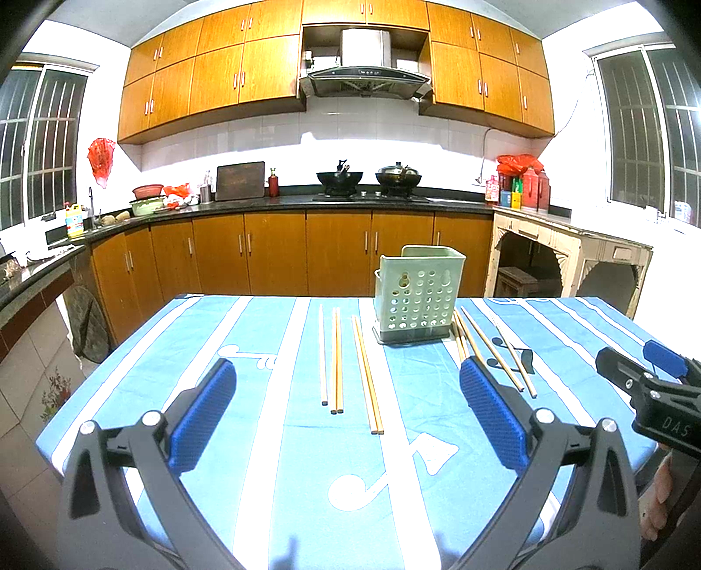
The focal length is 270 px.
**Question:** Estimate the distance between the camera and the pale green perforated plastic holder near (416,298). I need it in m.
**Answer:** 0.40 m.

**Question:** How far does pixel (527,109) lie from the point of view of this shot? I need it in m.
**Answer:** 1.39 m.

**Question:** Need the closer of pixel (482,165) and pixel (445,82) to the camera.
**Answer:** Pixel (445,82).

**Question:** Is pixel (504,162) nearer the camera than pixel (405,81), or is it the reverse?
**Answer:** Pixel (405,81).

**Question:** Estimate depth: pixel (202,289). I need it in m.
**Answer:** 1.63 m.

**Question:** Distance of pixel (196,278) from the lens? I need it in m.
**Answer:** 1.60 m.

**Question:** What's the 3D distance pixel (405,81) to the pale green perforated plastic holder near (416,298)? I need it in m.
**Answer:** 1.66 m.

